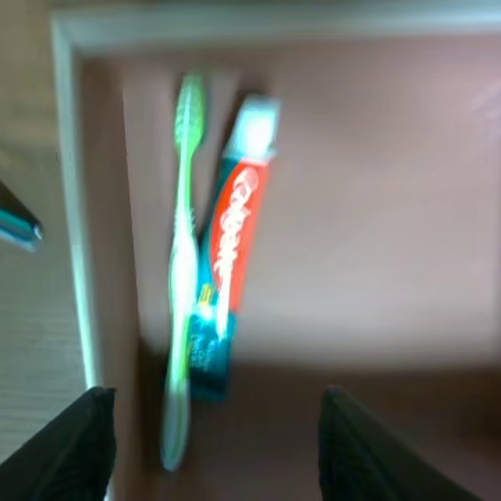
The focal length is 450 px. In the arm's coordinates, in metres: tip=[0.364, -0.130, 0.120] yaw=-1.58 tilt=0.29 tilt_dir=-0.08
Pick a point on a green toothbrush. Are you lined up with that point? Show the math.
Green toothbrush: pixel (192, 102)
Spot straight below the gripper: (198, 286)
Error right in the picture ≈ -0.004 m
Error up in the picture ≈ 0.081 m
Picture right, in the arm's axes = (cos(yaw), sin(yaw)) = (cos(-1.58), sin(-1.58)) = (-0.009, -1.000)
Picture up, in the arm's axes = (-sin(yaw), cos(yaw)) = (1.000, -0.009)
Move = error right × picture right + error up × picture up = -0.004 × (-0.009, -1.000) + 0.081 × (1.000, -0.009) = (0.081, 0.003) m
Goal = tip + move = (0.364, -0.130) + (0.081, 0.003) = (0.445, -0.127) m
Length of the move = √(0.081² + 0.003²) = 0.081 m
Lined up (within 0.02 m)? 0.081 ≥ 0.02, so no
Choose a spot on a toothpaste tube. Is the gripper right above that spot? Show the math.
Toothpaste tube: pixel (226, 242)
Spot straight below the gripper: (198, 286)
Error right in the picture ≈ 0.012 m
Error up in the picture ≈ 0.020 m
Picture right, in the arm's axes = (cos(yaw), sin(yaw)) = (cos(-1.58), sin(-1.58)) = (-0.009, -1.000)
Picture up, in the arm's axes = (-sin(yaw), cos(yaw)) = (1.000, -0.009)
Move = error right × picture right + error up × picture up = 0.012 × (-0.009, -1.000) + 0.020 × (1.000, -0.009) = (0.020, -0.012) m
Goal = tip + move = (0.364, -0.130) + (0.020, -0.012) = (0.384, -0.142) m
Length of the move = √(0.020² + (-0.012)²) = 0.023 m
Lined up (within 0.02 m)? 0.023 ≥ 0.02, so no
